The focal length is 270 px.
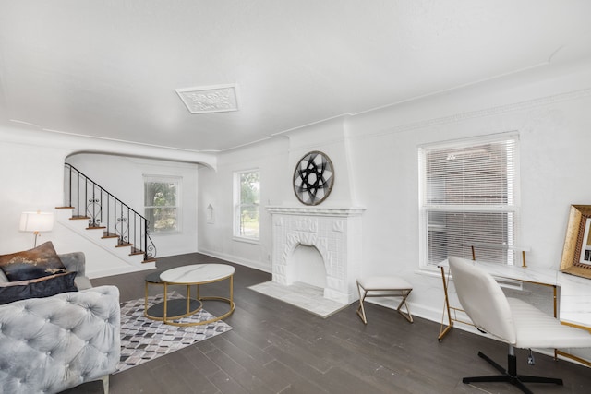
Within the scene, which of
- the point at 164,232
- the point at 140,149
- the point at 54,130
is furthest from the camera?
the point at 164,232

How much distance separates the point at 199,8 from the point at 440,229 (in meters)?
3.21

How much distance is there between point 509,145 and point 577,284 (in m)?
1.40

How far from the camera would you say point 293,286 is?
439cm

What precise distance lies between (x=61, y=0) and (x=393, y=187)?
3440 millimetres

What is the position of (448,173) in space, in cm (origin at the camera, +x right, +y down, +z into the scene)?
(180, -27, 316)

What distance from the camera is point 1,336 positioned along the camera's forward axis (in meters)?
1.59

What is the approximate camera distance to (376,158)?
3688mm

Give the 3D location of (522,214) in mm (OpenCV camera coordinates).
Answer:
(2233, 173, 2648)

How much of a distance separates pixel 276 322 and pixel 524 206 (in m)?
2.85

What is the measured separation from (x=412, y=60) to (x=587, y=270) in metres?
2.24

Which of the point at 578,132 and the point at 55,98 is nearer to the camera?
the point at 578,132

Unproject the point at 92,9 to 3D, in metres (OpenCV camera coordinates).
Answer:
(-1.23, -1.13, 1.62)

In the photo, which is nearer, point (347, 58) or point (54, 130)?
point (347, 58)

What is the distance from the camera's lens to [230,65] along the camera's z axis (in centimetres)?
230

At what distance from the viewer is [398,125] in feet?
11.3

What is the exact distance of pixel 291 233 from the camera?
4.46 metres

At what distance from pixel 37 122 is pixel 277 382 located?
476cm

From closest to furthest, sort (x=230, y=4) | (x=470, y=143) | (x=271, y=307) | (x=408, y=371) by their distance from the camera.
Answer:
(x=230, y=4), (x=408, y=371), (x=470, y=143), (x=271, y=307)

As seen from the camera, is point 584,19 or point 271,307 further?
point 271,307

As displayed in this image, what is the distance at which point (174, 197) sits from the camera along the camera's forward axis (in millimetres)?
7137

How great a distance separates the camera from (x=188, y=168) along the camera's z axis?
7324mm

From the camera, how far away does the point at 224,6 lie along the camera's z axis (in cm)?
161
